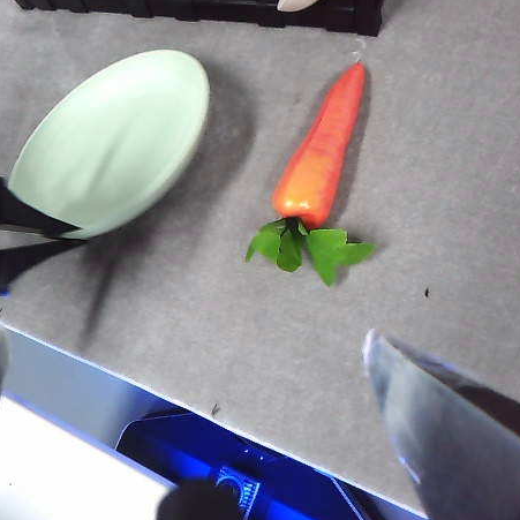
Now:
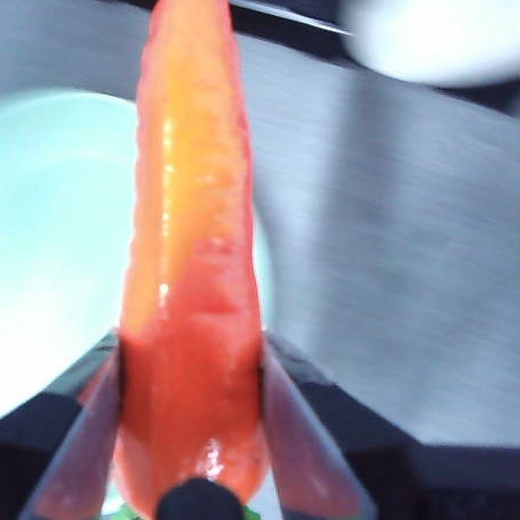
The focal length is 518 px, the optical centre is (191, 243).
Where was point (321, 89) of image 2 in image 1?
[265, 42]
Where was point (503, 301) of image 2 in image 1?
[366, 130]
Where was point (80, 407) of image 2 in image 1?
on the gripper
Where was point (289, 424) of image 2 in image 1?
on the gripper
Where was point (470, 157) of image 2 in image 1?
[347, 61]
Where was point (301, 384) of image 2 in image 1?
on the gripper
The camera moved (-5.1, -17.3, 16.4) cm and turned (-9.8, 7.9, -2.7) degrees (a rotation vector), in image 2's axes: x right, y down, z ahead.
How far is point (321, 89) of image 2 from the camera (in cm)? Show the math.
Same point in image 1: (265, 42)
Lens distortion: small
Corrected for the turn = (265, 42) rotated by (9.8, -7.9, 2.7) degrees = (208, -63)
Shift in y = -63 - 89 = -152 px
Pixels from centre = -63 - 243 = -306 px
Depth = (focal length * move down - pixels from centre * move ahead) / shift = (518 * (-17.3) - (-306) * 16.4) / (-152) = (-8961.4 - (-5018.4)) / (-152) = -3943 / (-152) = 25.9 cm
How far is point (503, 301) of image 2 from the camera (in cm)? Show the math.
Same point in image 1: (366, 130)
Lens distortion: small
Corrected for the turn = (366, 130) rotated by (9.8, -7.9, 2.7) degrees = (303, 46)
Shift in y = 46 - 301 = -255 px
Pixels from centre = 46 - 243 = -197 px
Depth = (focal length * move down - pixels from centre * move ahead) / shift = (518 * (-17.3) - (-197) * 16.4) / (-255) = (-8961.4 - (-3230.8)) / (-255) = -5730.6 / (-255) = 22.5 cm
